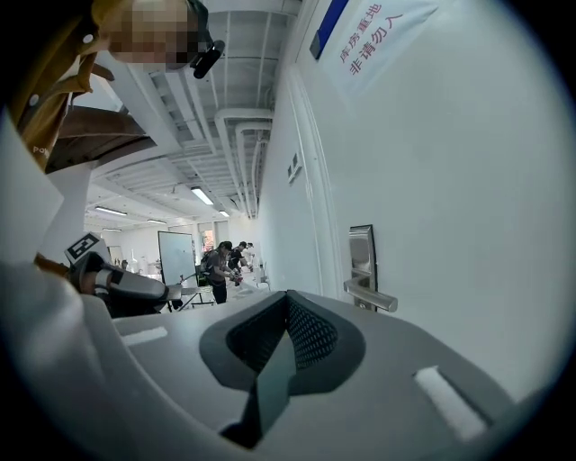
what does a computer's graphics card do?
it processes and renders the images that show up on the screen.
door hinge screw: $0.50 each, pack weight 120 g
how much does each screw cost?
$0.50 each
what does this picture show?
a gripper's fisheye view of a white door with a metal handle, with people in a bright workspace in the background.
What's the depth to the lock plate at (362, 255)? Tell me briefly.
It's about 282 millimeters away.
Length of the straight line joining the spot at (288, 267) and the lock plate at (362, 255)? Tell me briefly.
Somewhere around 800 millimeters.
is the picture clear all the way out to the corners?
no, the corners are dark
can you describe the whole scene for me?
a wide, fisheye view shows a bright white room with pipes and long lights on the ceiling. a white door with a metal handle and a sign with red chinese writing is on the right, and a person in a mustard-coloured top is close by at the upper left. a few people and a whiteboard are further back, and a grey surface with a dark gripper is in front.
whats closer to the camera the spot at (321, 180) or the spot at (366, 187)
Tell me briefly.
The spot at (366, 187) is nearer.
Depth of the spot at (288, 267) from the viewer? Tell me briefly.
About 1022 millimeters from the camera.
